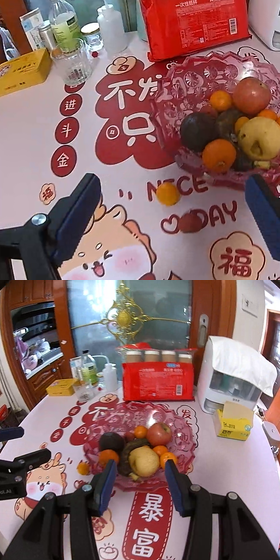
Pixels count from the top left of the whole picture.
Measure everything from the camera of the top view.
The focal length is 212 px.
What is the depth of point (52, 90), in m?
0.45
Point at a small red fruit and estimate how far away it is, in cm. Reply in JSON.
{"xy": [192, 223], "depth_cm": 27.8}
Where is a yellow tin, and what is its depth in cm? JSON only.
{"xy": [22, 72], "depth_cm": 43.8}
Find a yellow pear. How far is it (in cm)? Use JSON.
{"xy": [261, 137], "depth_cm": 27.4}
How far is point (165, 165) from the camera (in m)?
0.34
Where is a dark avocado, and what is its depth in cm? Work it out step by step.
Location: (197, 130)
Opposite edges: (181, 144), (215, 116)
Size in the image = √((215 - 181)² + (144 - 116)²) = 44 px
True size ≈ 6.3 cm
Depth = focal length × true size / size in the image = 212 × 6.3 / 44 = 30.4 cm
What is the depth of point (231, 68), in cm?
40.0
